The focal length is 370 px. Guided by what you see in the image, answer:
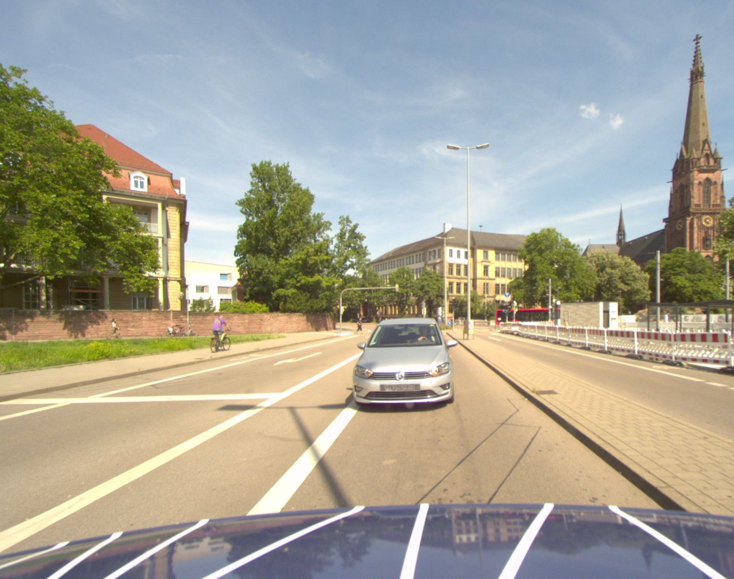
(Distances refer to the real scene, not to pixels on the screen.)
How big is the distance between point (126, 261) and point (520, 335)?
3338 centimetres

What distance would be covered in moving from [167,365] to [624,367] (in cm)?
1643

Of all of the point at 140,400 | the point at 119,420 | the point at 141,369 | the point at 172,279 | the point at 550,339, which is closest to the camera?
the point at 119,420

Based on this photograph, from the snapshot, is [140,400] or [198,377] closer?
[140,400]

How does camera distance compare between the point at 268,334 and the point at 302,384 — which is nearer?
the point at 302,384

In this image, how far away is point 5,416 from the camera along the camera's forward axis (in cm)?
827

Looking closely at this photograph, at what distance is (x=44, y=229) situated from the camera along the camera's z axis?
94.1ft

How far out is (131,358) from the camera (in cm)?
1666

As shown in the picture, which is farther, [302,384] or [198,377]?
[198,377]

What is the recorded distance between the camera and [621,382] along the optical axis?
8.26m

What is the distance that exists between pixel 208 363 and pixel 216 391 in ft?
23.5

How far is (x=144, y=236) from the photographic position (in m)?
36.9

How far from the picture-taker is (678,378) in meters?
8.51

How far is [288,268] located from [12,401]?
1598 inches

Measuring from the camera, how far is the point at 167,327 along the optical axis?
34.6m

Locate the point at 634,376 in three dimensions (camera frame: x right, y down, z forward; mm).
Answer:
(7423, 2385, 8975)

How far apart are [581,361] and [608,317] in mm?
18882

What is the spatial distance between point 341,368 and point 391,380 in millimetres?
7311

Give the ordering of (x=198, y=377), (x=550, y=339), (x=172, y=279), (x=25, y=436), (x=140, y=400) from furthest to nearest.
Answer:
(x=172, y=279)
(x=550, y=339)
(x=198, y=377)
(x=140, y=400)
(x=25, y=436)

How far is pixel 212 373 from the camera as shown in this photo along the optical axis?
1332 centimetres

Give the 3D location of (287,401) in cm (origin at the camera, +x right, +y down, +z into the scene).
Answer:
(-161, 241, 801)

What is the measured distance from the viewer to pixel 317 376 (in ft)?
37.1

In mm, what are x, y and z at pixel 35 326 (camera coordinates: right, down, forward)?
(-23764, 2967, 31168)
